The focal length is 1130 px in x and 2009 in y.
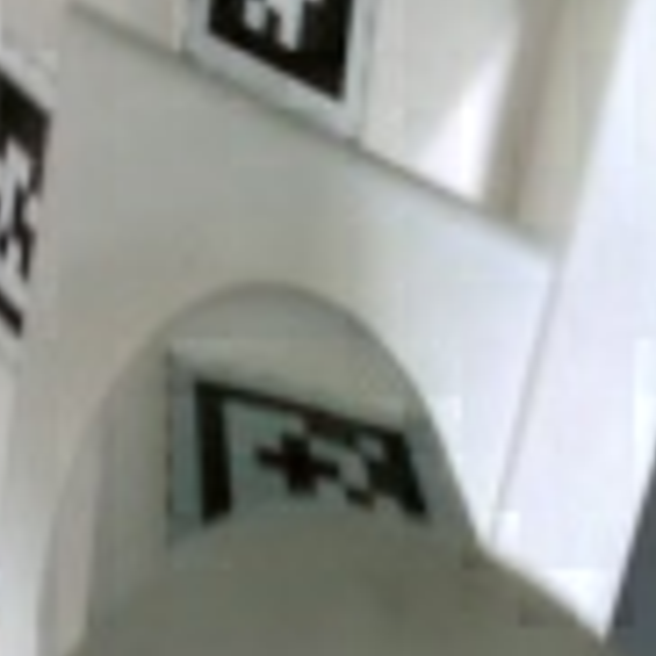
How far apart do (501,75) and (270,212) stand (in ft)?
0.20

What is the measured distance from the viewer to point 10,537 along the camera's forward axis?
5.01 inches

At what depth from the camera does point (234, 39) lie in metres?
0.16

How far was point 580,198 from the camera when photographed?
16.4cm

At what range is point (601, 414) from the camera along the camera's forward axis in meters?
0.17

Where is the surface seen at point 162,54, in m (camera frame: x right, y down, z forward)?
(-0.018, -0.016, 0.122)

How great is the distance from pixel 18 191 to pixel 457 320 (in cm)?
7.1

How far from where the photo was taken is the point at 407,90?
0.17 metres

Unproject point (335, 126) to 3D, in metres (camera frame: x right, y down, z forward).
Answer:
(0.001, -0.016, 0.163)

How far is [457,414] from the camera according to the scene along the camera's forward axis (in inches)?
5.18

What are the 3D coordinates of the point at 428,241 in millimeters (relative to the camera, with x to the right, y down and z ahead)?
(11, -5, 128)

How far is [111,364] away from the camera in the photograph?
12.4cm

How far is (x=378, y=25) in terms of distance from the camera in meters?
0.17

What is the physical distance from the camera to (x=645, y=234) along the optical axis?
0.542 feet

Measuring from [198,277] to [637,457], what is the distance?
0.255 feet
